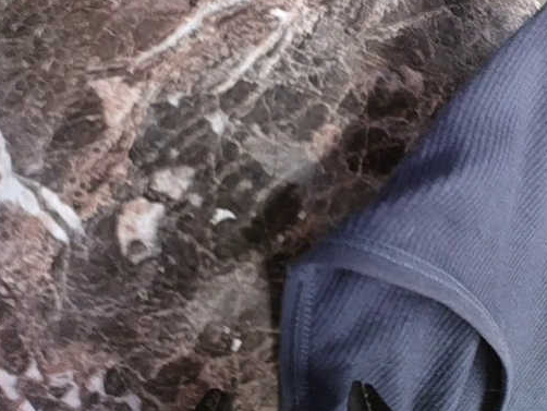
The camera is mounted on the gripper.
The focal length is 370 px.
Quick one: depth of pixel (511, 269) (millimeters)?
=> 99
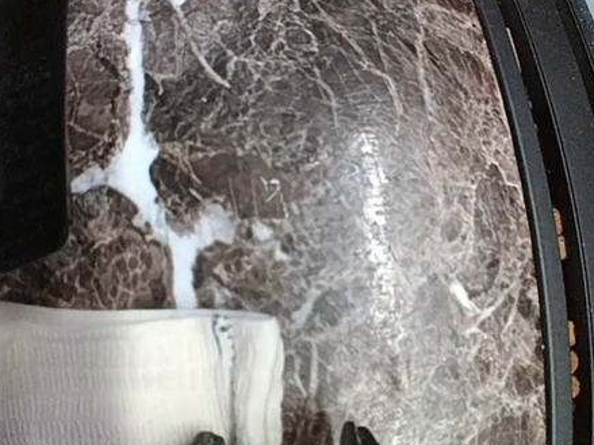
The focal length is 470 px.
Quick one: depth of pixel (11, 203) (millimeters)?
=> 64
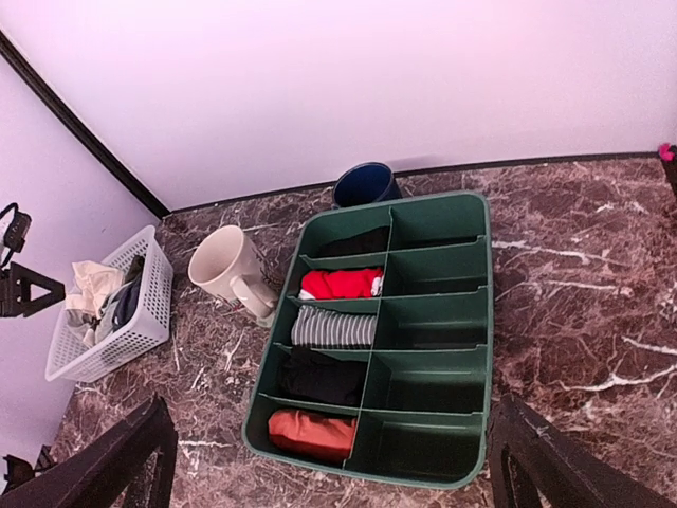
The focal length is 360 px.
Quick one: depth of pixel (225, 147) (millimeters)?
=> 697
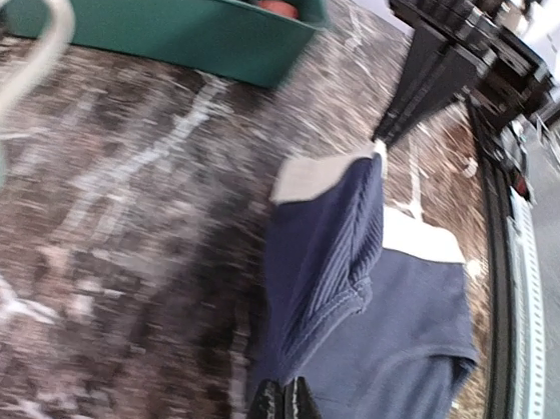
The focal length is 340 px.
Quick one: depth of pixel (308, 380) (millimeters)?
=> 196
